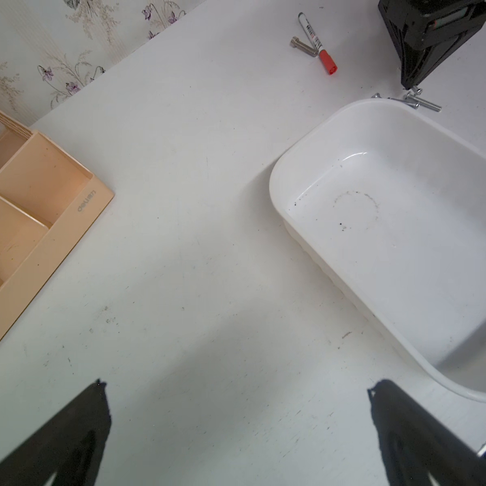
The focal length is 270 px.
jaw tips to the marker pen at column 331, row 68 forward along the gripper's pointing direction:
38.2 centimetres
Cam view up-or-down from the gripper axis for the marker pen at column 331, row 68:
up
sideways move to the marker pen at column 331, row 68:
right: 12.6 centimetres
